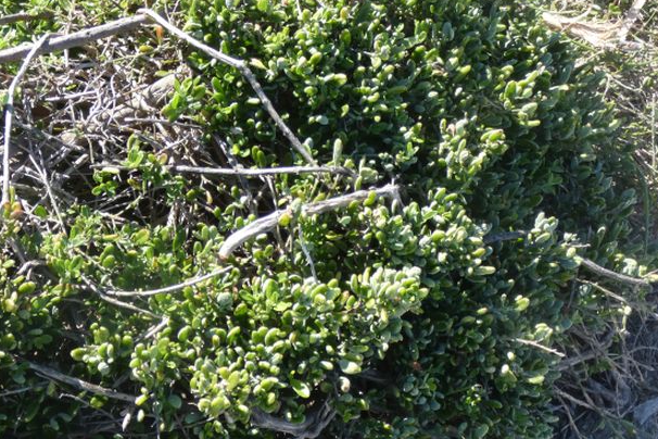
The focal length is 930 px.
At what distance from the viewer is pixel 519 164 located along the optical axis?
2635 millimetres

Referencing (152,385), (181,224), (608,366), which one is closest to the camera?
(152,385)

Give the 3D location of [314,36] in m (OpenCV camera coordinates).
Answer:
(-0.04, -0.46, 2.36)

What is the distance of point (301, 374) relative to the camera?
215 centimetres

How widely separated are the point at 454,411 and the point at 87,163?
117 centimetres

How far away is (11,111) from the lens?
7.49 feet

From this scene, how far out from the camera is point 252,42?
7.93 ft

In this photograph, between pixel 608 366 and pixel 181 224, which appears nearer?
pixel 181 224

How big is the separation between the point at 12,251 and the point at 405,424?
1030mm

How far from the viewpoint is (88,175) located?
8.26ft

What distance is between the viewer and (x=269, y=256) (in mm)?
2257

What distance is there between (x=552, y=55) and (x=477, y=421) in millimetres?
1106

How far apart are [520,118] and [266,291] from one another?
88cm

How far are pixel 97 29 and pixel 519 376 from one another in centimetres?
142

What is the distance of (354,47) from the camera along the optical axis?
2486 mm

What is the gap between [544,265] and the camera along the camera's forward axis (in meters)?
2.50

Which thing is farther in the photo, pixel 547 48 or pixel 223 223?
pixel 547 48

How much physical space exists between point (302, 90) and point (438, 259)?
1.82ft

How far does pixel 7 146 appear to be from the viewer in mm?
2191

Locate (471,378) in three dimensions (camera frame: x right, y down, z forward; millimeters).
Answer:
(354, 395, 2354)

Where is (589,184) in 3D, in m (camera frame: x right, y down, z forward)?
(0.78, -0.11, 2.83)

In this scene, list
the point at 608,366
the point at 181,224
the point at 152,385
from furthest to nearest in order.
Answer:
the point at 608,366, the point at 181,224, the point at 152,385

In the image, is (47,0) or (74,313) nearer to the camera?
(74,313)
